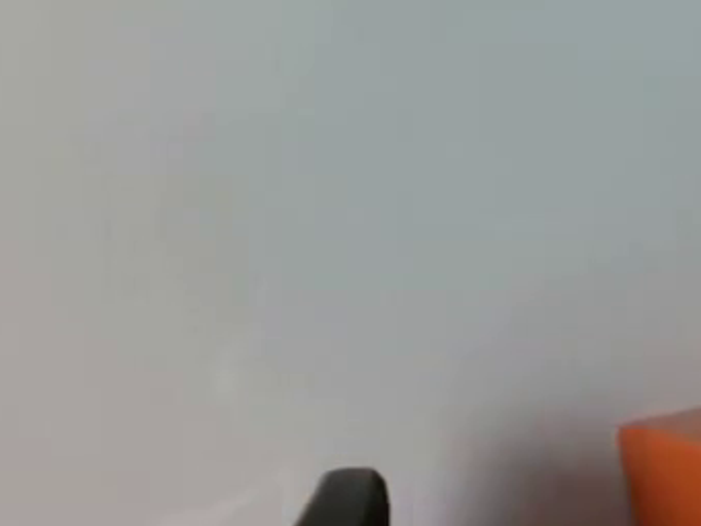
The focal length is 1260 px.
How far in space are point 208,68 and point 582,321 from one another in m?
0.058

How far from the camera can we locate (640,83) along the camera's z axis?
0.165m

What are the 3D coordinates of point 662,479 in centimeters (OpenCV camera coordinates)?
(3.6, 2.5, 14.4)

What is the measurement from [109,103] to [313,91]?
0.083 ft

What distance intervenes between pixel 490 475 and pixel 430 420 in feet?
0.033

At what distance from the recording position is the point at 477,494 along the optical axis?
0.518 ft

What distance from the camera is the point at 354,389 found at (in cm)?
15.8

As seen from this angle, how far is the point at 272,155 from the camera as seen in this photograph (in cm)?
16.1

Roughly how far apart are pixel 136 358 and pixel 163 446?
0.037ft

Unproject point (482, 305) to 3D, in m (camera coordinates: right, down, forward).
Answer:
(0.017, 0.005, 0.160)

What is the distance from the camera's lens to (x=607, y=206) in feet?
0.535

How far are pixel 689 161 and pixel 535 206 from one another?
2.2 centimetres

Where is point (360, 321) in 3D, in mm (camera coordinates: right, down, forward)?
(1, 7, 159)

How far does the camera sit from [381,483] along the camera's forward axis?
0.363 ft

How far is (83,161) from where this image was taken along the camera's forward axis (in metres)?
0.159

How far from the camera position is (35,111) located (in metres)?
0.160

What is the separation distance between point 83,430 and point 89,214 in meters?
0.026

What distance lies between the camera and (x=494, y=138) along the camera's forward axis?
16.3cm
